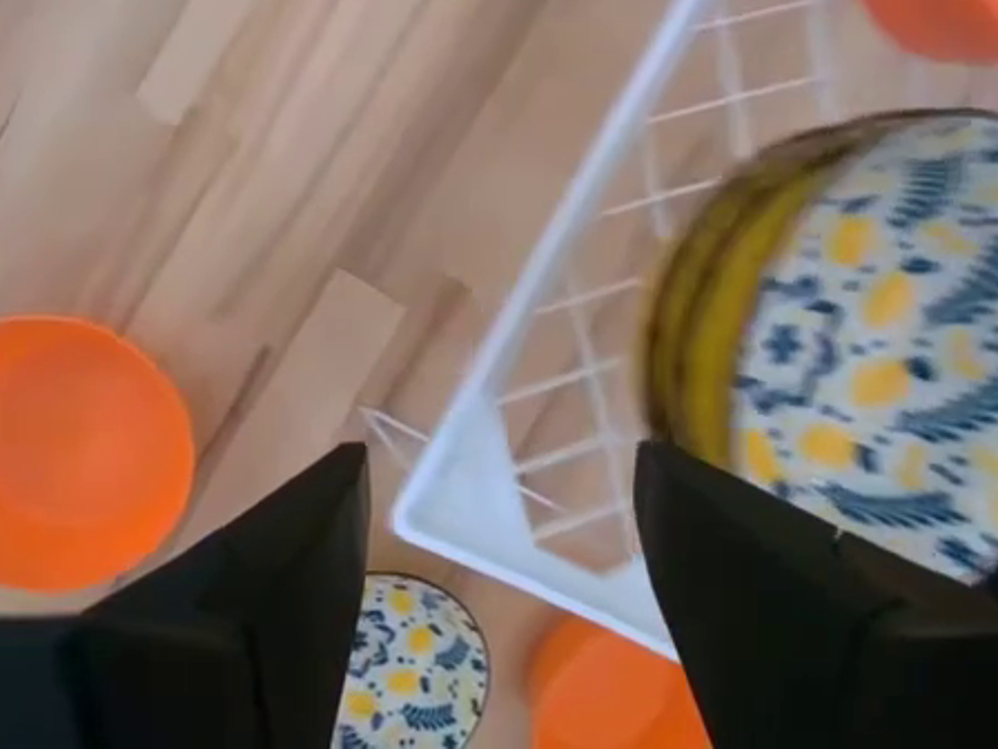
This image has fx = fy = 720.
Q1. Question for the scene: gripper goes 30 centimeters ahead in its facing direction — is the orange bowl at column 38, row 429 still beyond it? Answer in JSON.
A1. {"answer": false}

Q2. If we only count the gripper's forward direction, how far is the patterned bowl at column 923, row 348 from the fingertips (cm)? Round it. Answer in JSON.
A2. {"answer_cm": 10}

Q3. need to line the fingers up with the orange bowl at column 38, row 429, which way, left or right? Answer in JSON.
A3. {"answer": "left"}

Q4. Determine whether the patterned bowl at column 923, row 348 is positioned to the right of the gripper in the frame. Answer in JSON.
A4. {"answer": true}

